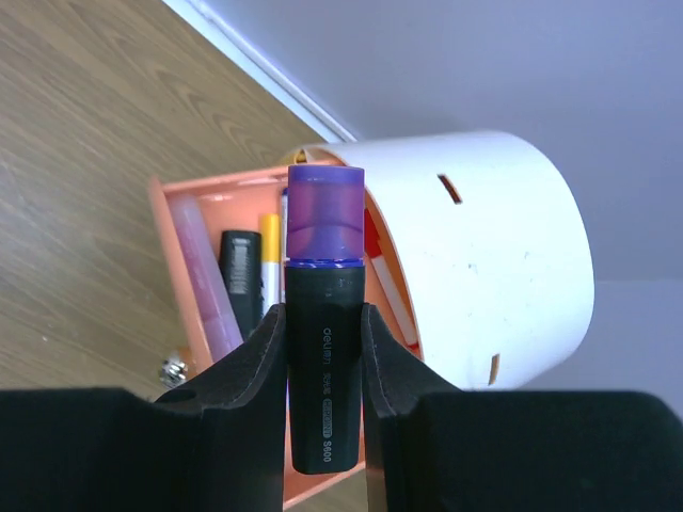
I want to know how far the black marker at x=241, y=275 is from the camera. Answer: Its depth is about 0.250 m.
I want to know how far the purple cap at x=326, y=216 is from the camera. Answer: Its depth is about 0.129 m.
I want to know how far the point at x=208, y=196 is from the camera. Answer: Its depth is about 0.248 m.
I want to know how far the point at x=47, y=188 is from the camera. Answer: Its depth is about 0.366 m.
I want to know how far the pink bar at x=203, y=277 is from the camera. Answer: Its depth is about 0.221 m.
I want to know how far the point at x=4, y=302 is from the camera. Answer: Its depth is about 0.346 m.
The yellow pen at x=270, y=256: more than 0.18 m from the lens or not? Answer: yes
